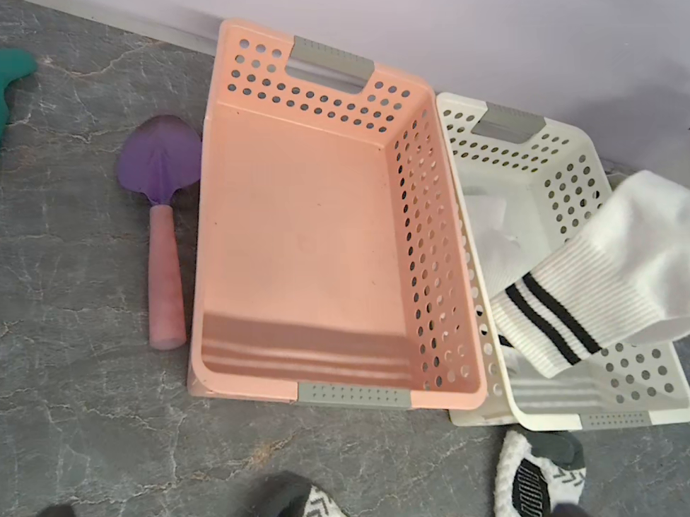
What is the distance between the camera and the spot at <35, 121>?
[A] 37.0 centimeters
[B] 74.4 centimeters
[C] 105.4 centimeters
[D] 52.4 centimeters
[A]

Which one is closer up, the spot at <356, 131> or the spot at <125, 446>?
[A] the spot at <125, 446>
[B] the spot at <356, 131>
[A]

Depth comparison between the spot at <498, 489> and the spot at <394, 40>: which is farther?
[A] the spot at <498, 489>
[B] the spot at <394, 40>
[B]

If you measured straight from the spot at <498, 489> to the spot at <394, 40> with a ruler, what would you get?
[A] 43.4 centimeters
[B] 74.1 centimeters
[A]

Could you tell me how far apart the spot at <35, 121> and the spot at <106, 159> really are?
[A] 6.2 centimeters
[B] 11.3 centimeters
[A]

